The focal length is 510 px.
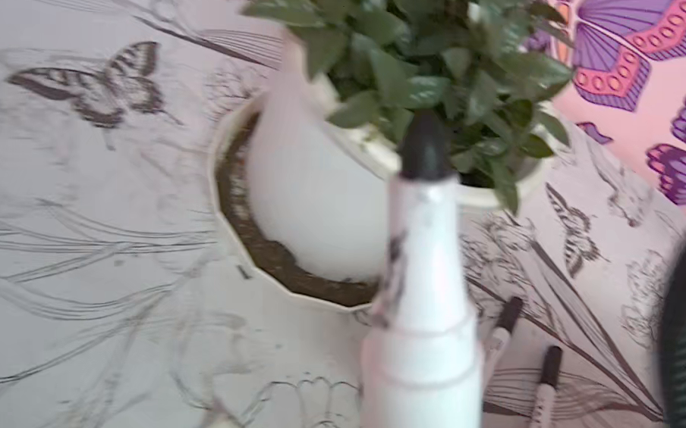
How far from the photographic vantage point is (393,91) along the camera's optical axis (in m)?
0.198

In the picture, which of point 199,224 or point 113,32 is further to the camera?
point 113,32

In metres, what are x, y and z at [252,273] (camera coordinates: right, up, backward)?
(-0.053, -0.034, -0.325)

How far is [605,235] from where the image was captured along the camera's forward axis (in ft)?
1.635

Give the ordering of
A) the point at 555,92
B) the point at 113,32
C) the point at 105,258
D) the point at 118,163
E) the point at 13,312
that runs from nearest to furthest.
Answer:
the point at 555,92 → the point at 13,312 → the point at 105,258 → the point at 118,163 → the point at 113,32

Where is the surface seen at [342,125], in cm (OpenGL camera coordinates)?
(0.1, 3.2, -19.8)

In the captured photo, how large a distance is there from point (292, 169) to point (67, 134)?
0.460ft

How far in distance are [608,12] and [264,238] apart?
418 mm

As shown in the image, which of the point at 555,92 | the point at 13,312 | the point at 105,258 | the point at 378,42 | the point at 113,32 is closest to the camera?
the point at 378,42

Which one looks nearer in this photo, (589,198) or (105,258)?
(105,258)

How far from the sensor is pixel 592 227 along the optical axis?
1.622 feet

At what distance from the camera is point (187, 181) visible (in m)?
0.340

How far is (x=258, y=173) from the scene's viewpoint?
31.8cm

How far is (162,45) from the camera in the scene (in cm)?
37.9

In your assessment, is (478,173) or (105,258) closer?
(478,173)

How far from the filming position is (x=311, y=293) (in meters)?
0.330

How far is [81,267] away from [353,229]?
143 millimetres

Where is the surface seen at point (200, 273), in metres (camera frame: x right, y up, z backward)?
(-0.080, -0.032, -0.317)

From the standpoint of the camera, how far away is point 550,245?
45.6 cm

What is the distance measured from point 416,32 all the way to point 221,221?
7.02 inches

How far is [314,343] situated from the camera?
0.324 m

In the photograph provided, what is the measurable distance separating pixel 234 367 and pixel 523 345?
0.221 metres

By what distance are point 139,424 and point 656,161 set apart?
59.1cm
